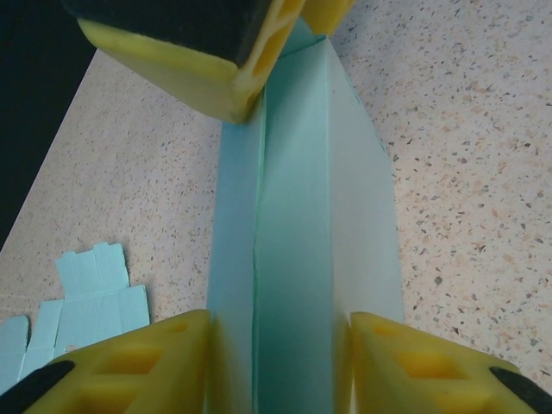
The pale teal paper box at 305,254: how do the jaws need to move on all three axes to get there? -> It's 0.2 inches right, 1.0 inches up and 0.0 inches forward.
